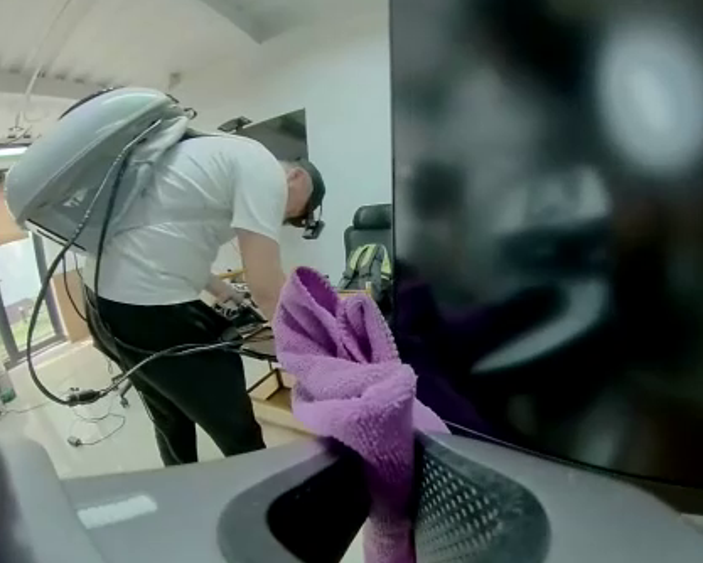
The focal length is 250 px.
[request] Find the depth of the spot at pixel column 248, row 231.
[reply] Looks like 55.2 cm.
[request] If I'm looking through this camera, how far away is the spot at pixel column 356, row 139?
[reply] Looks like 166.7 cm.
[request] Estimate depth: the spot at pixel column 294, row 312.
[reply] Maybe 11.2 cm.
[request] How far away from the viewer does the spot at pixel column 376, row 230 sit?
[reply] Depth: 166.6 cm.
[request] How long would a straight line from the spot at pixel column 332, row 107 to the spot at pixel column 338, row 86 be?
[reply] Just about 15.9 cm.
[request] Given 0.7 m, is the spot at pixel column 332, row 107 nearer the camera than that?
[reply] no
